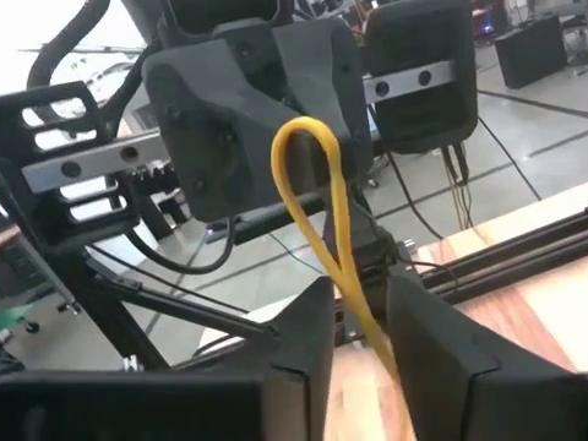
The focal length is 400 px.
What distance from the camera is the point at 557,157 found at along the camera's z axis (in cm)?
257.0

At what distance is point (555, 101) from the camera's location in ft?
11.236

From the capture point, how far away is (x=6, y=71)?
3191mm

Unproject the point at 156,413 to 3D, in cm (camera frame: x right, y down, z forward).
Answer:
(-1.3, 1.8, 3.7)

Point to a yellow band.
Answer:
(312, 184)

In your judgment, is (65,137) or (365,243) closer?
(65,137)

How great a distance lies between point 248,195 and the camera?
140 millimetres

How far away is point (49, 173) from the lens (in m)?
0.143

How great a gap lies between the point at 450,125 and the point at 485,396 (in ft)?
0.491

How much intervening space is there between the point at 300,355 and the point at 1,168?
131 mm

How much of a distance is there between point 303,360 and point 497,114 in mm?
4412

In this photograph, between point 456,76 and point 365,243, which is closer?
point 456,76

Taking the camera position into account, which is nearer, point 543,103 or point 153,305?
point 153,305

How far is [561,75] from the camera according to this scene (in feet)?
12.899

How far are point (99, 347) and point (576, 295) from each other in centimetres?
321.0

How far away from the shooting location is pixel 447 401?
0.066 m

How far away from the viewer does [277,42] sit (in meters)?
0.136

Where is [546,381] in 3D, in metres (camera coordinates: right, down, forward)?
(0.027, 0.018, 0.041)
